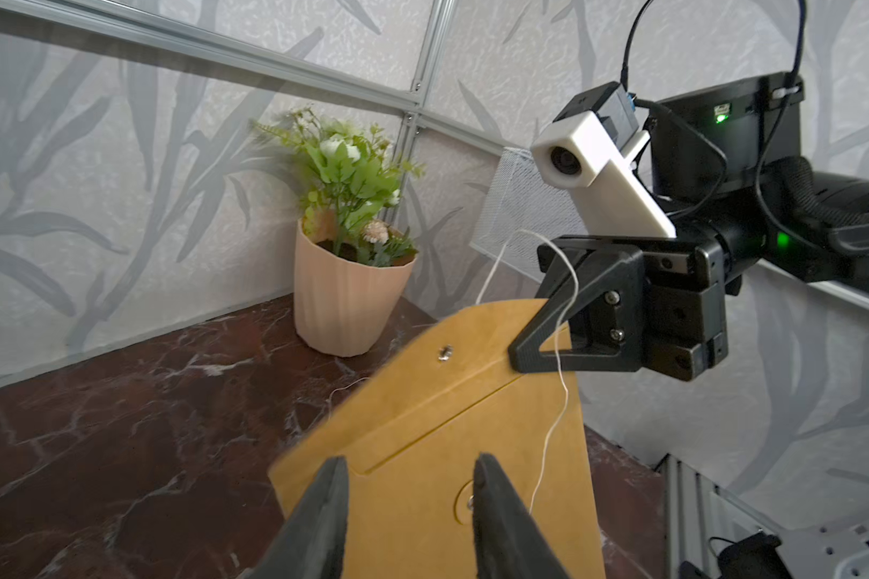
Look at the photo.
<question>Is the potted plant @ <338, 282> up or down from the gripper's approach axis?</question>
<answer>down</answer>
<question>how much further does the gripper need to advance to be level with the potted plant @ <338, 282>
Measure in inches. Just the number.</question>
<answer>15.8</answer>
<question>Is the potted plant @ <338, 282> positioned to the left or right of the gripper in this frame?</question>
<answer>left</answer>
